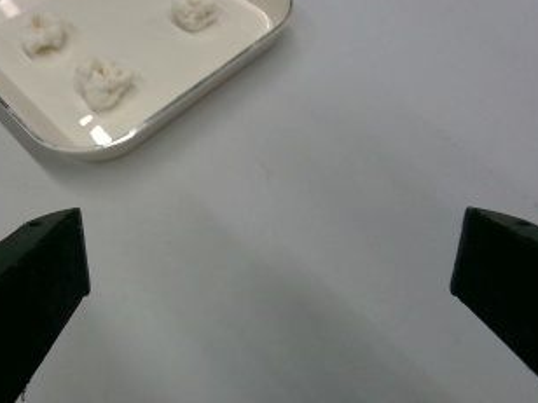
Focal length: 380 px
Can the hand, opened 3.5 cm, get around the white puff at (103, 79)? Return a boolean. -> true
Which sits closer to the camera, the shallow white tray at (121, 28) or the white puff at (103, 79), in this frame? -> white puff
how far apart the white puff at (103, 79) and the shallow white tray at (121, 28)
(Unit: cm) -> 5.1
